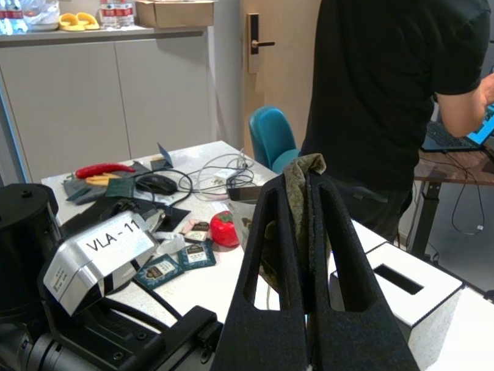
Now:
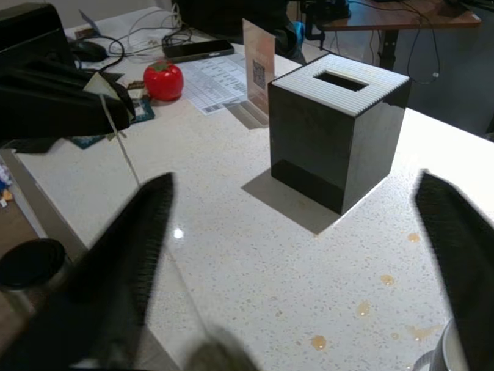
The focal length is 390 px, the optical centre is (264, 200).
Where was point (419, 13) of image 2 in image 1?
[464, 168]
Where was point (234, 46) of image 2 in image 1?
hidden
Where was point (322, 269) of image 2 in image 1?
out of view
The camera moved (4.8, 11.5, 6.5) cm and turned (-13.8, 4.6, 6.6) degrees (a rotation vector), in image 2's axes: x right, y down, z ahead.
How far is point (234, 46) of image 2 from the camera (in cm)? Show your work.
Match in image 1: hidden, so can't triangulate
Depth ≈ 101.4 cm
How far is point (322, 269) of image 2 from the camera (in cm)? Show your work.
Match in image 1: out of view, so can't triangulate
Depth ≈ 48.0 cm
